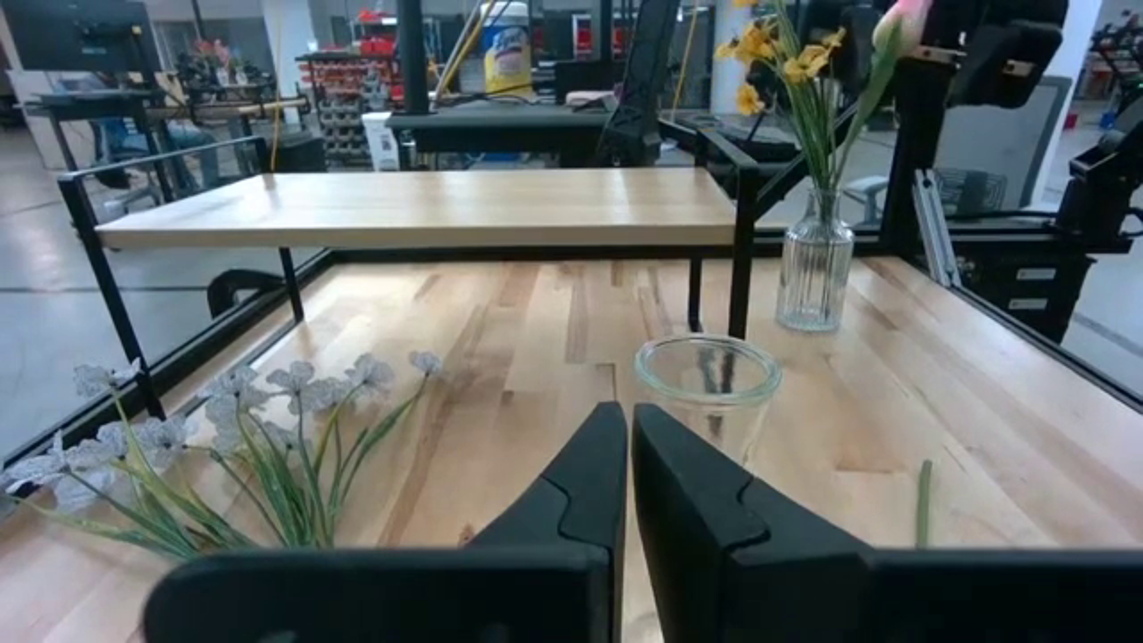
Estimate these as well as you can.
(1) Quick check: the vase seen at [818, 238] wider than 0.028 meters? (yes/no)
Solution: yes
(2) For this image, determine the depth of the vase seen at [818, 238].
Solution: 20.3 inches
